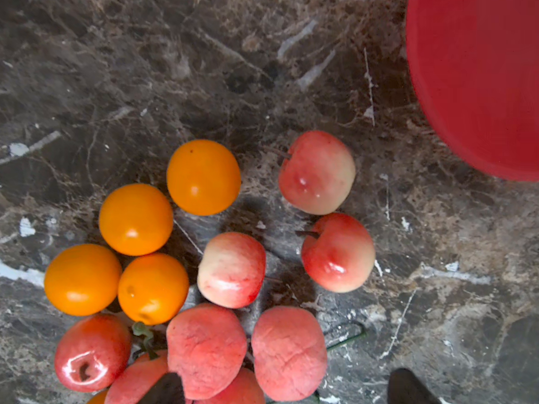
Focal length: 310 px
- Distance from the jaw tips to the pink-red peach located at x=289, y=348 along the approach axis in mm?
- 37 millimetres
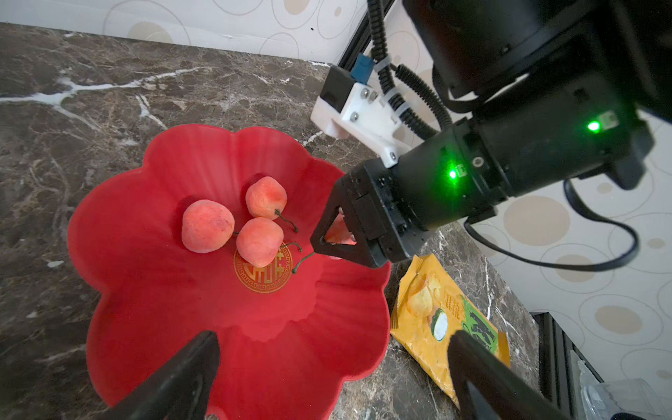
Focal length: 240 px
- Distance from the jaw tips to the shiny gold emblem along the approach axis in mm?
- 116 millimetres
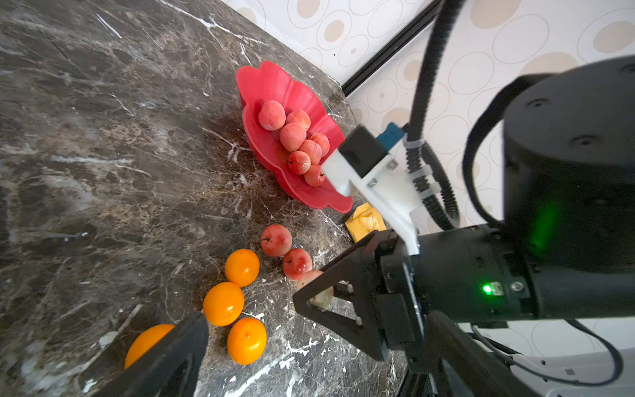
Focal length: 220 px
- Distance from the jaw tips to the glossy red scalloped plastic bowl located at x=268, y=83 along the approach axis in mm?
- 339 millimetres
